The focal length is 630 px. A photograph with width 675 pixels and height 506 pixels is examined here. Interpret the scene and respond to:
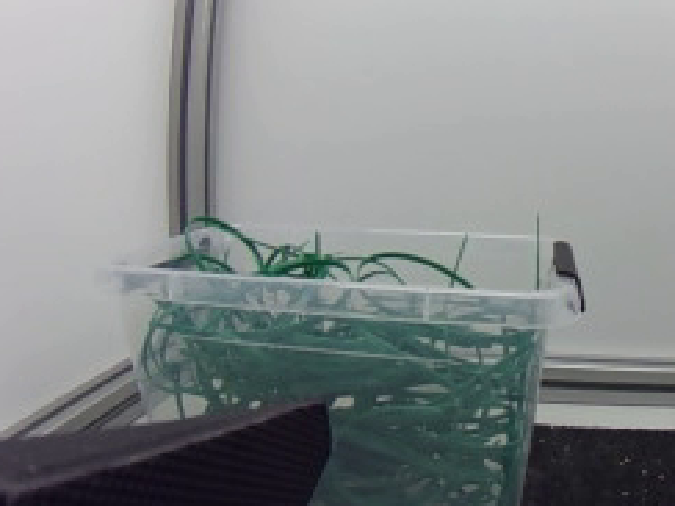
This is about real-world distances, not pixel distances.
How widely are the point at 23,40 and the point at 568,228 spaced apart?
53.0 cm

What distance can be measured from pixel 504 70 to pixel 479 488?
0.414 meters

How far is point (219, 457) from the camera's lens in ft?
0.271

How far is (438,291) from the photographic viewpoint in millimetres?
290

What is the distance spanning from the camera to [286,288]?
31.6 centimetres

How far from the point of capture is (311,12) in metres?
0.639

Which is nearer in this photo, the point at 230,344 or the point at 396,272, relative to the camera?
the point at 230,344

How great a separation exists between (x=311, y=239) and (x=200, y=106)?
9.96 inches

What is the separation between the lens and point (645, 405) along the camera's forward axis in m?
0.535

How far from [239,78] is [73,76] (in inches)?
8.41

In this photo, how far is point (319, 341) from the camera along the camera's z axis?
326 millimetres

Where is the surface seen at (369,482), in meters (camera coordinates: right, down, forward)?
(0.013, 0.131, 0.344)

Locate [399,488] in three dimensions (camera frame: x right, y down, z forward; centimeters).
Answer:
(3.0, 13.3, 33.8)

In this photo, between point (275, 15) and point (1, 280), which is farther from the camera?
point (275, 15)

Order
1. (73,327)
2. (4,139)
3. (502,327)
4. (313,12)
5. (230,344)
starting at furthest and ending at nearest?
(313,12) → (73,327) → (4,139) → (230,344) → (502,327)

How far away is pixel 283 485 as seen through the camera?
98 mm

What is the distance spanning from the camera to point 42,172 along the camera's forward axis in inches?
19.34

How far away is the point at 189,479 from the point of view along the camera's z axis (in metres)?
0.076

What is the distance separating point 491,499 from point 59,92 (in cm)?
46.0

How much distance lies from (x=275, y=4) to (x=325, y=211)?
234 mm

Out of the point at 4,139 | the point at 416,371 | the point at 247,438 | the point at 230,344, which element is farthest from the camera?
the point at 4,139

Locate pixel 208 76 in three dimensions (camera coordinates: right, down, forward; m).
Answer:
(-0.148, -0.188, 0.660)

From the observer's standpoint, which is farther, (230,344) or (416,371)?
(230,344)
